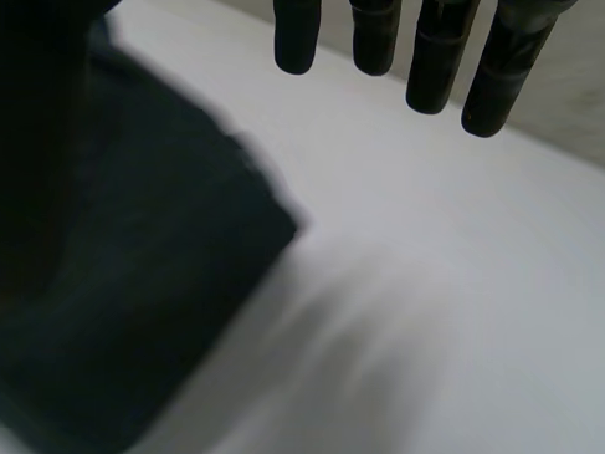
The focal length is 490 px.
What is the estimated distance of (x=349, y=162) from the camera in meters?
0.50

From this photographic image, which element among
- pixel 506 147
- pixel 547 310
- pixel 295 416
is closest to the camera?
pixel 295 416

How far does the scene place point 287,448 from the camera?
0.28 m

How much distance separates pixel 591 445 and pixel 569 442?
0.01 meters

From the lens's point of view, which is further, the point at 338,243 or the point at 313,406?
the point at 338,243

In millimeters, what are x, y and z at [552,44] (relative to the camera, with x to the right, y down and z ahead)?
(309, -226, 626)

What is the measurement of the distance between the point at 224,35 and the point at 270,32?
0.09 m

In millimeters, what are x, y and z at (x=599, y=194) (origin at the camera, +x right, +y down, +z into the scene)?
(341, -37, 578)

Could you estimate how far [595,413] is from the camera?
1.138ft

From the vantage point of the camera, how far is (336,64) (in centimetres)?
71.7

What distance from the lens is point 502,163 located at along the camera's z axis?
583mm

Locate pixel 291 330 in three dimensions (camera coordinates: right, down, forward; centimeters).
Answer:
(-0.8, 7.3, 34.4)

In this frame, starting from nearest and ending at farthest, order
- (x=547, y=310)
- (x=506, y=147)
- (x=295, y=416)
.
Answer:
(x=295, y=416), (x=547, y=310), (x=506, y=147)

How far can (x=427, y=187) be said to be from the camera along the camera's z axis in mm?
504

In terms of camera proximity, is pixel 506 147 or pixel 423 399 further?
pixel 506 147

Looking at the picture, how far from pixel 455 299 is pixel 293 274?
13.3 cm

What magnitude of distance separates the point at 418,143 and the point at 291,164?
6.84 inches

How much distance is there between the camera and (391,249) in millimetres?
422

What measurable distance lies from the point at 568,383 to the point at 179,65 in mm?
522

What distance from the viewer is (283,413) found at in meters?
0.30

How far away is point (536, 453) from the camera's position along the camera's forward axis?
1.036 ft

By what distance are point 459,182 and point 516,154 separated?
13.3 centimetres
